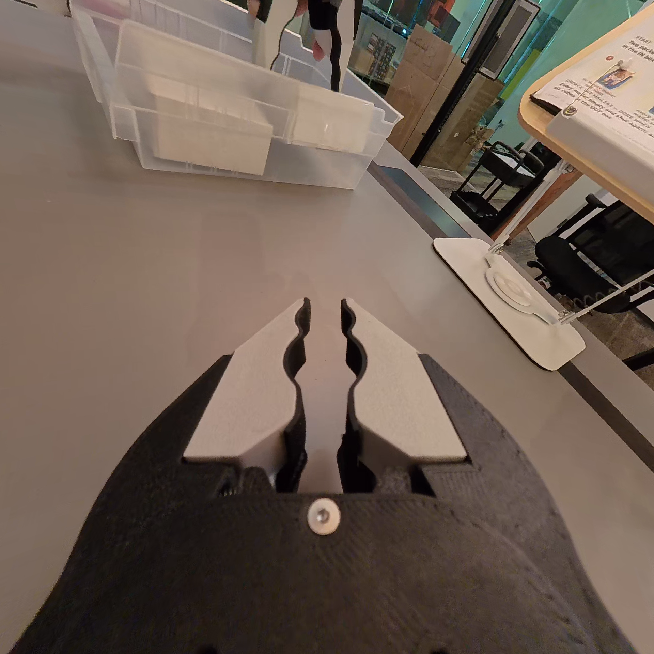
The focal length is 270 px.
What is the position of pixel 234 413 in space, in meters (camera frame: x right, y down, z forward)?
(-0.025, 0.023, 0.073)

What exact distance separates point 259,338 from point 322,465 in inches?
3.97

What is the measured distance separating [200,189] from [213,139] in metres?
0.05

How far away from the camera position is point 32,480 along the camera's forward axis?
0.11 meters

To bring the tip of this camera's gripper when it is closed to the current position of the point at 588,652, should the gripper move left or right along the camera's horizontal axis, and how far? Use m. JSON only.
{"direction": "right", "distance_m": 0.034}

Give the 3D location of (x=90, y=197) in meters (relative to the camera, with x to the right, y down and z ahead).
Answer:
(-0.183, -0.100, 0.212)

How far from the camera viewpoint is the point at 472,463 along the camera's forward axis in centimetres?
6.2

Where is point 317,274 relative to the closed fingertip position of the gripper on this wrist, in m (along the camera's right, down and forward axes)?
(-0.009, -0.036, 0.111)

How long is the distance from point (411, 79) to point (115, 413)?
3731mm

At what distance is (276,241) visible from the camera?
0.27m

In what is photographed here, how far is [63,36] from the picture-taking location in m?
0.34

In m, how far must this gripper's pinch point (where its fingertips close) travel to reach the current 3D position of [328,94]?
0.24

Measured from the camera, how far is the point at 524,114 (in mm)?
315

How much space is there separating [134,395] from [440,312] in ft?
0.93

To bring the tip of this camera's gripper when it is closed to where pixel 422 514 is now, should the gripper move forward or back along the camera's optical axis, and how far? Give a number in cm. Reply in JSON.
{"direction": "back", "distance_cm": 10.3}

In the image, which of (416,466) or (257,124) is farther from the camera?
(257,124)

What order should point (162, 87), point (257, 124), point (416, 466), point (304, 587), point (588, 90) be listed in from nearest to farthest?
point (304, 587)
point (416, 466)
point (162, 87)
point (257, 124)
point (588, 90)

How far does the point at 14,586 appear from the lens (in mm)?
97

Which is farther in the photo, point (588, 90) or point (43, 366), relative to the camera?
point (588, 90)

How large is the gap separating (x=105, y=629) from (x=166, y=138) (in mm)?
311

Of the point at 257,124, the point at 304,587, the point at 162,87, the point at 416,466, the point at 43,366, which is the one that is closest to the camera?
the point at 304,587

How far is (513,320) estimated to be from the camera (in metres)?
0.35

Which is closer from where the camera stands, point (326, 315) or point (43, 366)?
point (43, 366)

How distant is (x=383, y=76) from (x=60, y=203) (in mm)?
6430

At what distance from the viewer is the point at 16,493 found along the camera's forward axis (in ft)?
0.36

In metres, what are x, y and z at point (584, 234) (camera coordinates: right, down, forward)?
(1.548, -0.555, 1.653)

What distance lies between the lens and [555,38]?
11.714 feet
